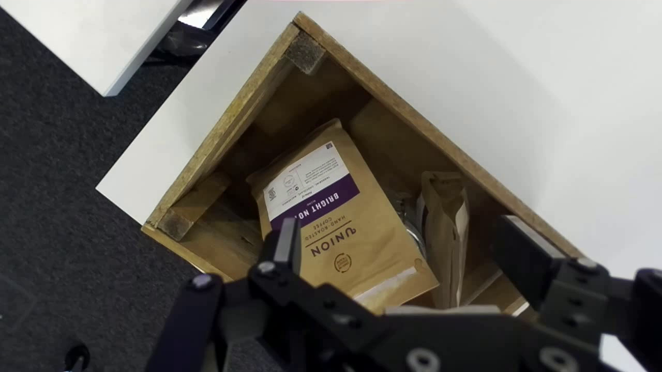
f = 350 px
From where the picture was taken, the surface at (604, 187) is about 0.428 meters away.
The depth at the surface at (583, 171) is 0.423 meters.
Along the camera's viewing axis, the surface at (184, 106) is 0.409 meters out.
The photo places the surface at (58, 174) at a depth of 1.263 meters.
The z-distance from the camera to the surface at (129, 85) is 1.168 meters.
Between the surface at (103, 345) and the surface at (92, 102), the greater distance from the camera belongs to the surface at (103, 345).
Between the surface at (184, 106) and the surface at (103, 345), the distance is 1.533 meters.
